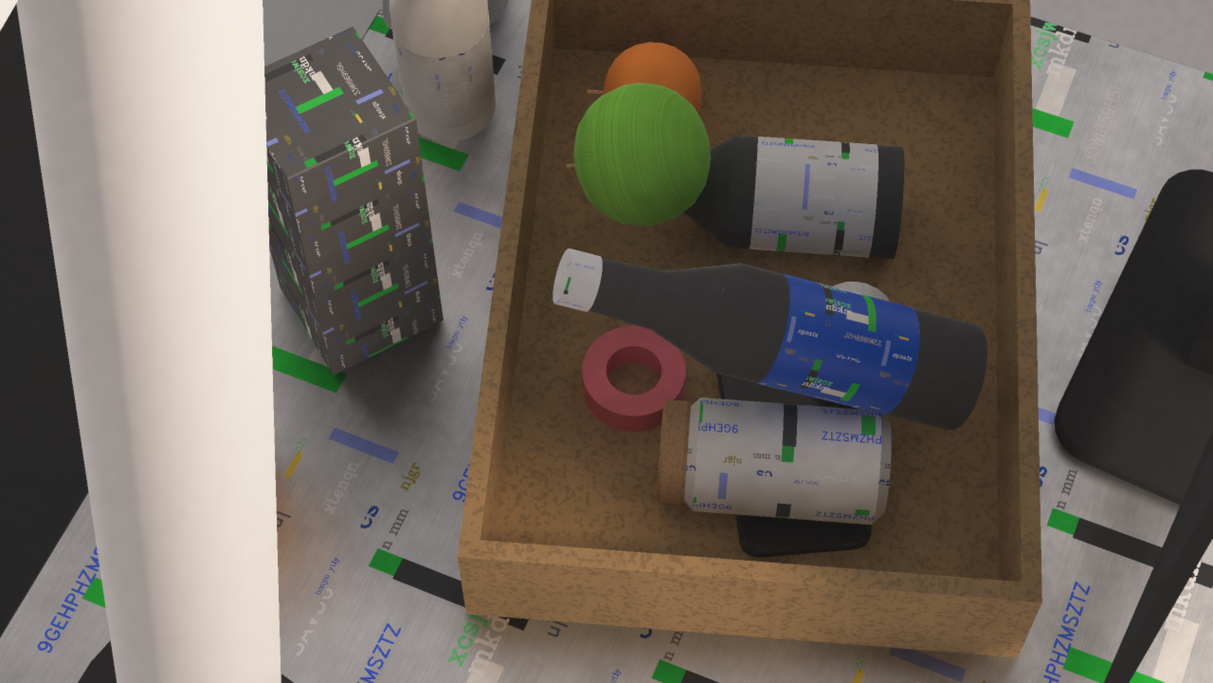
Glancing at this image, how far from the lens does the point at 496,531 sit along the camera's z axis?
117.1cm

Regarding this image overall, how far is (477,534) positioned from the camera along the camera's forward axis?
1.091m

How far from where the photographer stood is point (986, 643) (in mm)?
1123

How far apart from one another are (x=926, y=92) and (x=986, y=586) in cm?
37.5

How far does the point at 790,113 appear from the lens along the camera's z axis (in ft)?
4.314

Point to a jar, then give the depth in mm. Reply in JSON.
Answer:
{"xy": [775, 460], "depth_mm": 1125}

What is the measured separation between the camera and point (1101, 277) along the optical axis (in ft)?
4.124

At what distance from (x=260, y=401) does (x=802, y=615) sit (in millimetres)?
463

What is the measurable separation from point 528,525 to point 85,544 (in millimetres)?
247

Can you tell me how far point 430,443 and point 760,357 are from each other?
215 millimetres

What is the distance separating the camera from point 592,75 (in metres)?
1.330

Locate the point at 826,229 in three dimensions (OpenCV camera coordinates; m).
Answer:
(0.127, -0.065, 1.216)

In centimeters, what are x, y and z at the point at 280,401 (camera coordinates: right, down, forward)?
(-18.8, 3.5, 121.6)

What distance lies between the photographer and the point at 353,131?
1.066 metres

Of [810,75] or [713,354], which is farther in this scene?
[810,75]

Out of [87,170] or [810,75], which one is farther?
[810,75]

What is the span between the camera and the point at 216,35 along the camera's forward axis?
579 mm

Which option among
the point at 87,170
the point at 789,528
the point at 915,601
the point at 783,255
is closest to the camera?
the point at 87,170
